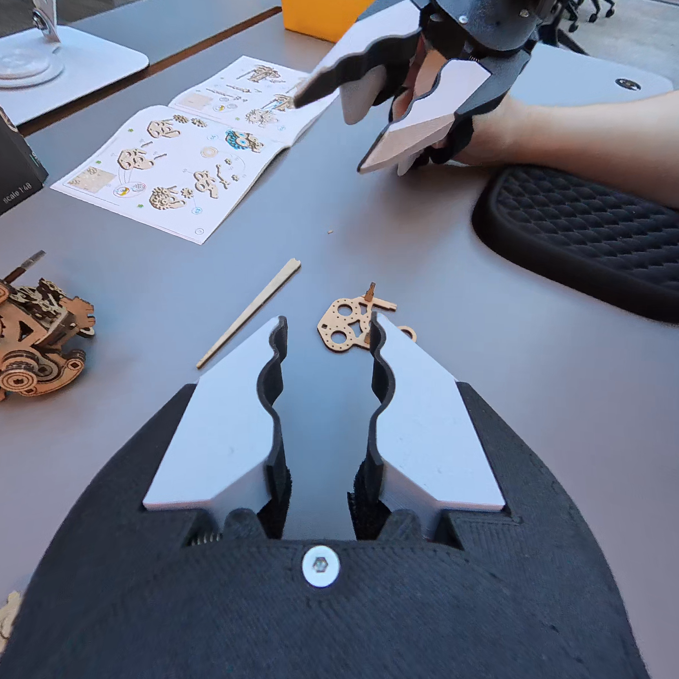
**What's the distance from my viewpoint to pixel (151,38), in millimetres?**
Roughly 412 mm.

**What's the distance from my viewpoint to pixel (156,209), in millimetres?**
Roughly 249 mm.

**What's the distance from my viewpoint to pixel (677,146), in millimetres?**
Roughly 264 mm.

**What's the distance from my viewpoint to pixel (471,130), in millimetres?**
Roughly 236 mm.

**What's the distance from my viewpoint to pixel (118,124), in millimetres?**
Roughly 305 mm.

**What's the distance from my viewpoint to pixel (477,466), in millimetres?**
Roughly 70 mm.

